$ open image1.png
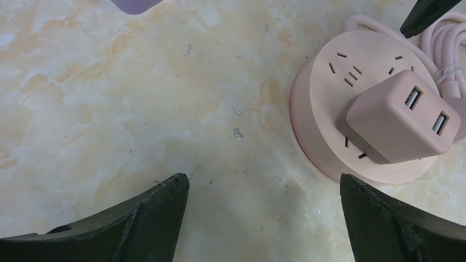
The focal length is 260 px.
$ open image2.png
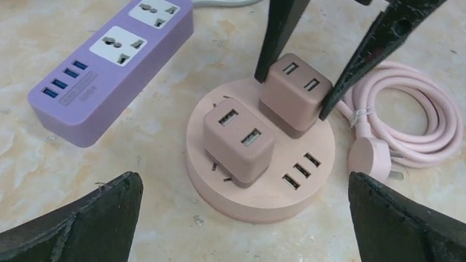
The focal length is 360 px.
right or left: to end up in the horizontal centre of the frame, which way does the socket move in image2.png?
right

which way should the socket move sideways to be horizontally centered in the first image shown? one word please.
left

